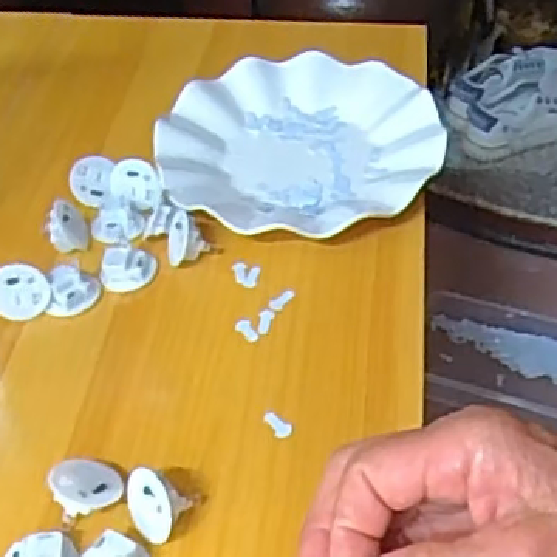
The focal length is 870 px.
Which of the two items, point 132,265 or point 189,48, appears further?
point 189,48

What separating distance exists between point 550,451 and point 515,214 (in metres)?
0.99

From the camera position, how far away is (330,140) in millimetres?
592

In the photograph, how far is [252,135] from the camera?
1.988 ft

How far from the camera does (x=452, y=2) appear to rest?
136.0cm

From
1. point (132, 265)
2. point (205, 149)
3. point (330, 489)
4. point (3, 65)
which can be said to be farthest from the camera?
point (3, 65)

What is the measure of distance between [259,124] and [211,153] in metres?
0.05

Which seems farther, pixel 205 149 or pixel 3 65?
pixel 3 65

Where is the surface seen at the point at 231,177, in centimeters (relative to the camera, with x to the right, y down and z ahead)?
(-3.1, -6.7, 57.0)

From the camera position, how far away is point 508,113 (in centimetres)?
127.8

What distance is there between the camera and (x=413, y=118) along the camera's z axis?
0.59 metres

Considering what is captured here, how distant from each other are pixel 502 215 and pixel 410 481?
985mm

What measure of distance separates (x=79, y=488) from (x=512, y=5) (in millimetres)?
1272

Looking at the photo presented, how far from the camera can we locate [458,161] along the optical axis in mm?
1264

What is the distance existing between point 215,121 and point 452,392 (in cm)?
55.0

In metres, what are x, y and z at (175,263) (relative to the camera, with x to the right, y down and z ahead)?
(-0.060, -0.009, 0.515)

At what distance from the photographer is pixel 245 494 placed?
1.357 feet

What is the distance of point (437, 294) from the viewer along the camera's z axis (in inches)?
44.55

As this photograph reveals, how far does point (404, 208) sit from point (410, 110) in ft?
0.35

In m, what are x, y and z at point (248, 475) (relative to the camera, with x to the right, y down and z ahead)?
(-0.014, 0.094, 0.421)

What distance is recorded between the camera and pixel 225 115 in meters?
0.61

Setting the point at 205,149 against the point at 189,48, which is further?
the point at 189,48

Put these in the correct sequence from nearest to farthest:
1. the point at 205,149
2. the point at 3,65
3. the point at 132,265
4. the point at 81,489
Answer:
the point at 81,489, the point at 132,265, the point at 205,149, the point at 3,65
